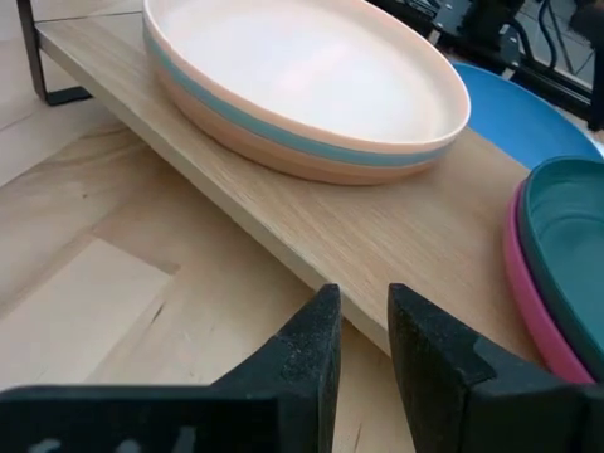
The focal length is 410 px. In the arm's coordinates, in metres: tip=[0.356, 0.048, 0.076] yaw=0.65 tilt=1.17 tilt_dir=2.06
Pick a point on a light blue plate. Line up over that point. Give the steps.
Light blue plate: at (308, 150)
Going straight down, the gripper lands at: (282, 415)
Error right in the picture ≈ -0.014 m (as if seen from straight overhead; perspective puts the point's pixel right of the landing spot)
Error up in the picture ≈ 0.090 m
Picture right, in the arm's axes = (cos(yaw), sin(yaw)) = (cos(0.65), sin(0.65)) = (0.796, 0.605)
Picture up, in the arm's axes = (-sin(yaw), cos(yaw)) = (-0.605, 0.796)
Move = error right * picture right + error up * picture up = -0.014 * (0.796, 0.605) + 0.090 * (-0.605, 0.796) = (-0.066, 0.063) m
New position = tip + move = (0.356, 0.048) + (-0.066, 0.063) = (0.290, 0.111) m
Length of the move = sqrt((-0.066)^2 + 0.063^2) = 0.091 m
Lined up before the move (within 0.02 m)? 0.091 >= 0.02, so no
